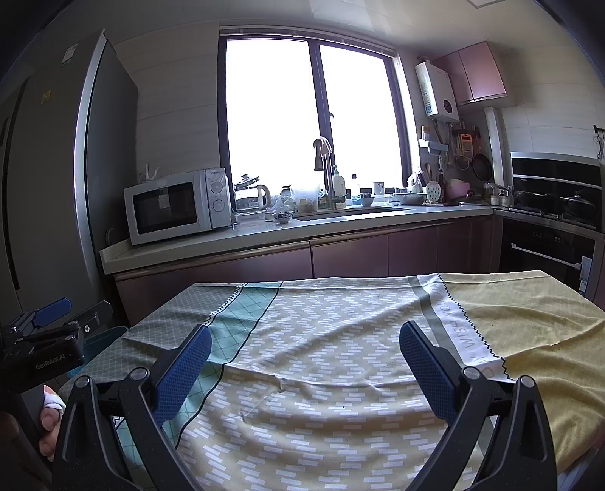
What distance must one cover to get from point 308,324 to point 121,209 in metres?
0.974

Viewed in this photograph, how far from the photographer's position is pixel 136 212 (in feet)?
2.445

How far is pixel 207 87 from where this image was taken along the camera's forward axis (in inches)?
38.46

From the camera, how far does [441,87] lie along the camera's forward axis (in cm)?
127.5

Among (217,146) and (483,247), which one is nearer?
(217,146)

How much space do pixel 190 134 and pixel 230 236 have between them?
0.789 metres

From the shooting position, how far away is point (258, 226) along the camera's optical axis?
871mm

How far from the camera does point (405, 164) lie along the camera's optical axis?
1.657 m

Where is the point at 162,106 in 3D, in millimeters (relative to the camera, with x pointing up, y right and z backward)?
(883, -804, -911)

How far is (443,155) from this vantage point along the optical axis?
4.975ft

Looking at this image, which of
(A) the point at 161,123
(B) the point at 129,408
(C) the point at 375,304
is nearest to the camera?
(B) the point at 129,408

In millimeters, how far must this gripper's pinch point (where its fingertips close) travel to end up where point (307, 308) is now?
275

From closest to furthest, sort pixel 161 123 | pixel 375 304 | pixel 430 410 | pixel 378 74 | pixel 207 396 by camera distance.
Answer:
1. pixel 430 410
2. pixel 207 396
3. pixel 375 304
4. pixel 161 123
5. pixel 378 74

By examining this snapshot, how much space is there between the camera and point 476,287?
1.235 ft

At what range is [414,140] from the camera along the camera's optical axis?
150.6cm

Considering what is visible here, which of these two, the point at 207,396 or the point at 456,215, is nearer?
the point at 207,396

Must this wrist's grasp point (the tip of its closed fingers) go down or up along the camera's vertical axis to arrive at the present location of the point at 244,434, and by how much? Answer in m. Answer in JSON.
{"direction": "down", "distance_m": 0.121}

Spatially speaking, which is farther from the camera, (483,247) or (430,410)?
(483,247)

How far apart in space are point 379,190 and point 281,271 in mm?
1013

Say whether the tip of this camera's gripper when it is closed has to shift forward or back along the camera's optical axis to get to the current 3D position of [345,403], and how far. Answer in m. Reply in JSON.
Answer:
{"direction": "forward", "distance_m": 0.067}

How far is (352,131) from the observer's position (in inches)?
57.80

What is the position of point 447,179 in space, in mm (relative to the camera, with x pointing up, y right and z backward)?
(684, 1189, -1578)

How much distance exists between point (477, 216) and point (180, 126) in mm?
1822

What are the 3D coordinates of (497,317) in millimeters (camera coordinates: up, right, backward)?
(-90, 311, -268)

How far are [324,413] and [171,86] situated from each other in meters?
1.572

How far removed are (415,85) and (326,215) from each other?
4.831 ft

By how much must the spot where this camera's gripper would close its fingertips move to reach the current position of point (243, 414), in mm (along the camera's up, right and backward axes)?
(-116, -61, -60)
